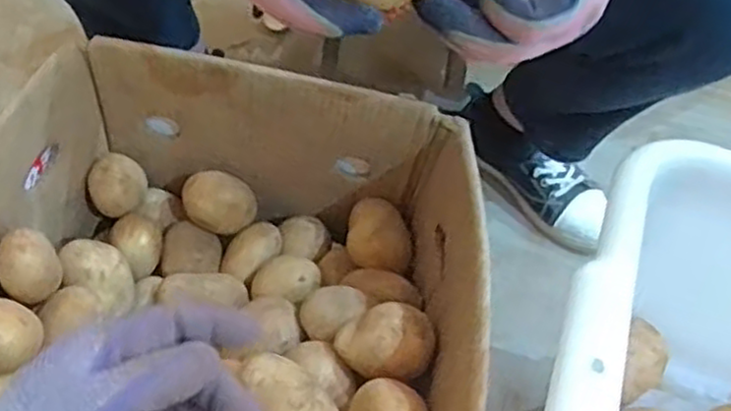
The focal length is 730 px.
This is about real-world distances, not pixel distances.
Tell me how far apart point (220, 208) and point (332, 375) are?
0.19m

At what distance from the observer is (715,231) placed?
523 mm

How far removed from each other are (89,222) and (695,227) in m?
0.53

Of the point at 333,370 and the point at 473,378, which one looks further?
the point at 333,370

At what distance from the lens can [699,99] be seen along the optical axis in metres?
1.20

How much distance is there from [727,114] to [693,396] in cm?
73.1

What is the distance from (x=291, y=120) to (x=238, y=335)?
0.29m

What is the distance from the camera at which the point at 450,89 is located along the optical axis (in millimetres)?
1041

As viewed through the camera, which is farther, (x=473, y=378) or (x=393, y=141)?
(x=393, y=141)

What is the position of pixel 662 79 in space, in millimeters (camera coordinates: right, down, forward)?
(239, -103, 619)

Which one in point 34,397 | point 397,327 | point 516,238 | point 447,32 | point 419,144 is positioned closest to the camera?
point 34,397

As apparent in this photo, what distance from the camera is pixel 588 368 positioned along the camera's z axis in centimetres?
38.4

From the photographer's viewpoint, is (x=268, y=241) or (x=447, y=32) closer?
(x=447, y=32)

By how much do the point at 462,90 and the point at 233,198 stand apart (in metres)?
0.48

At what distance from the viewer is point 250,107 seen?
58.9cm

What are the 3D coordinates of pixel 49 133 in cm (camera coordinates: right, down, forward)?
(-25.3, -5.8, 55.8)

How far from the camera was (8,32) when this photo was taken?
1089mm

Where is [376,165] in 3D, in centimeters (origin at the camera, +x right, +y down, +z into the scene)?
(0.8, -3.4, 63.1)

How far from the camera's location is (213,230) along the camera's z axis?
25.83 inches

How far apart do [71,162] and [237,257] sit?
172mm

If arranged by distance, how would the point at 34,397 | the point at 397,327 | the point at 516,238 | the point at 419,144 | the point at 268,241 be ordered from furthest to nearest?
the point at 516,238 > the point at 268,241 > the point at 419,144 > the point at 397,327 > the point at 34,397

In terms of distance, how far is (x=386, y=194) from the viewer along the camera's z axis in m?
0.65

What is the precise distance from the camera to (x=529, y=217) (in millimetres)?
964
